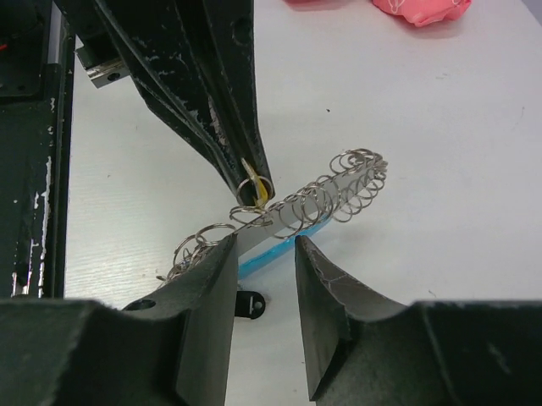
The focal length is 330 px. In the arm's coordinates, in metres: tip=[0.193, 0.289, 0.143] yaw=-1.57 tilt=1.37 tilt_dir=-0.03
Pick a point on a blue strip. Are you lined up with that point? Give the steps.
Blue strip: at (255, 264)
Spot straight below the gripper: (237, 300)
Error right in the image ≈ 0.013 m
Error up in the image ≈ 0.031 m
Image right, in the arm's axes = (cos(yaw), sin(yaw)) = (cos(-1.57), sin(-1.57)) = (0.001, -1.000)
Image up, in the arm's axes = (-sin(yaw), cos(yaw)) = (1.000, 0.001)
Move = error right · image right + error up · image up = 0.013 · (0.001, -1.000) + 0.031 · (1.000, 0.001) = (0.031, -0.013) m
New position = tip + move = (0.193, 0.289) + (0.031, -0.013) = (0.224, 0.276) m
Length of the move = √(0.031² + (-0.013)²) = 0.034 m
Lined up (within 0.02 m)? 0.034 ≥ 0.02, so no
